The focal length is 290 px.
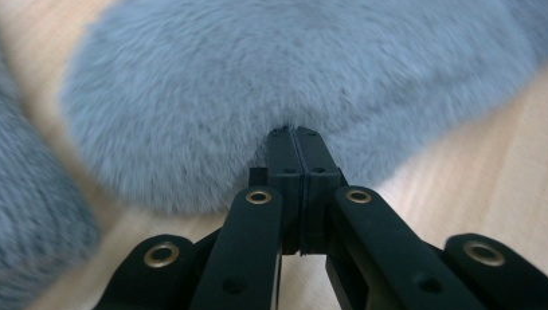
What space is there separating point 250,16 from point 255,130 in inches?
2.24

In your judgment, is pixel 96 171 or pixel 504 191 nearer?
pixel 96 171

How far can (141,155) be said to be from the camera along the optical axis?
10.0cm

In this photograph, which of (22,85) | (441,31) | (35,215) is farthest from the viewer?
(441,31)

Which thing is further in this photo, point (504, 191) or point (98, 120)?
point (504, 191)

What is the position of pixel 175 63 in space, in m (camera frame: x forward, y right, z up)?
(0.113, -0.039, 0.036)

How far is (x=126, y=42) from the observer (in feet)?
0.378

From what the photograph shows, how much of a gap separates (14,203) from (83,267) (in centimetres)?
4.0

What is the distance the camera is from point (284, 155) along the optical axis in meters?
0.093

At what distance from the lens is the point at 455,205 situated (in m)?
0.120

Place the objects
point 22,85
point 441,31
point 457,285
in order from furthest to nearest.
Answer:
1. point 441,31
2. point 22,85
3. point 457,285

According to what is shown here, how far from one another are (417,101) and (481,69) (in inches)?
1.67

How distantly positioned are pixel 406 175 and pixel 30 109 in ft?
0.506

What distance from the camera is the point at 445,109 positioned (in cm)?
12.4

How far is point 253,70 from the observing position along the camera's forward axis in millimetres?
118

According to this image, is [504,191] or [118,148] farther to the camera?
[504,191]

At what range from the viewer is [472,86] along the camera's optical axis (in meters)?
0.130

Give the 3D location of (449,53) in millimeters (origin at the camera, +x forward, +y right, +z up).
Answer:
(135, 81, 47)

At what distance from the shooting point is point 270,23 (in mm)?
130

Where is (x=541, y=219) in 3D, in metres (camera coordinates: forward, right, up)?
(0.123, 0.113, -0.027)

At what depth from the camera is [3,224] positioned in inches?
2.56

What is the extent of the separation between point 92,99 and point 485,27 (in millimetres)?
182
